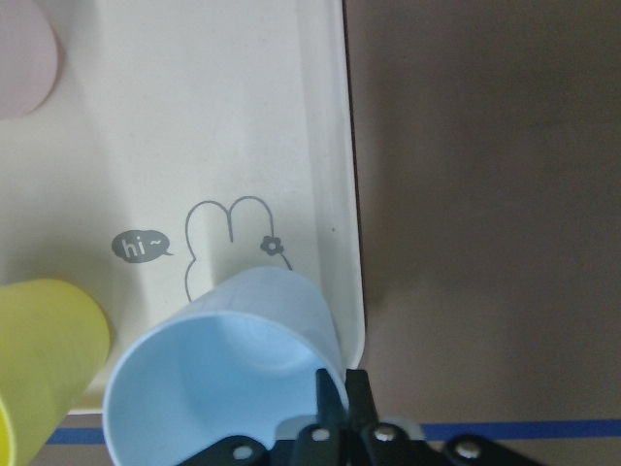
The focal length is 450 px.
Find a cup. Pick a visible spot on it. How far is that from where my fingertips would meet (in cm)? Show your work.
Where the fingertips would meet: at (347, 396), depth ≈ 16.0 cm
Cup: at (227, 368), depth ≈ 21.0 cm
Ahead = object depth - fingertip depth = 21.0 - 16.0 = 5.0 cm
Right of the fingertips ≈ -5.2 cm
Down from the fingertips ≈ 0.5 cm
Straight-line distance = sqrt(ahead^2 + right^2 + down^2) = sqrt(5.0^2 + (-5.2)^2 + 0.5^2) = 7.2 cm
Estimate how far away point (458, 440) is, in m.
0.109
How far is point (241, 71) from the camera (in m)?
0.198
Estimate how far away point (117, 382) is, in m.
0.151
